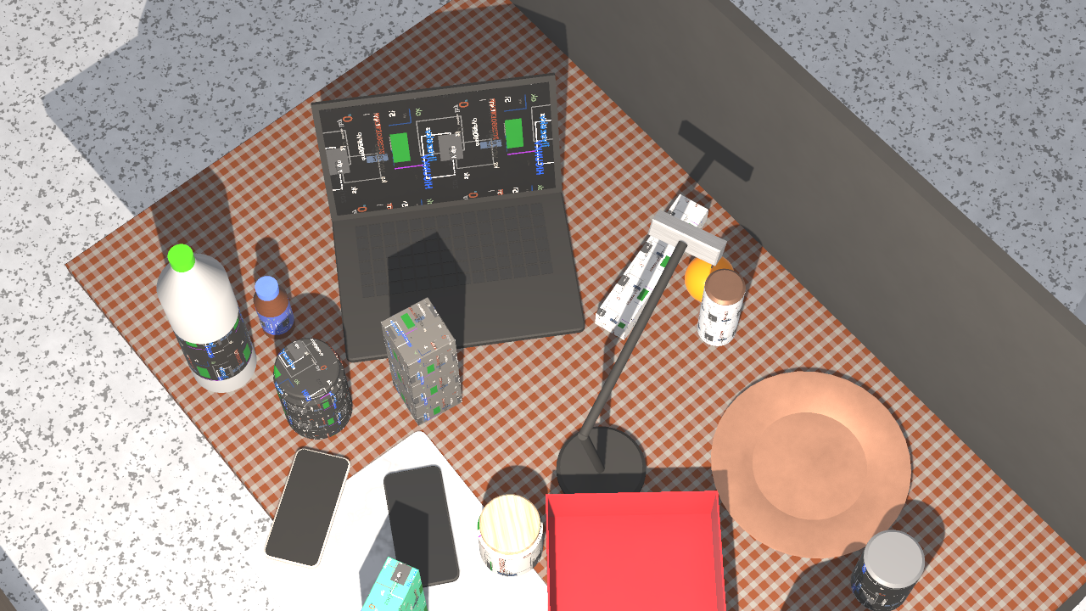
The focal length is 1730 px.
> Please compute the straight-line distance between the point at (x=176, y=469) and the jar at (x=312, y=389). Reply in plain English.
Roughly 1.01 meters.
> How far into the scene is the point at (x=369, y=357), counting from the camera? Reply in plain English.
Estimated at 2.32 meters.
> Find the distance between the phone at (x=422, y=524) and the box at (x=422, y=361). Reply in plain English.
I'd say 0.23 meters.
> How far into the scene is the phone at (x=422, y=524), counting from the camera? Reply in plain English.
Its depth is about 2.22 meters.
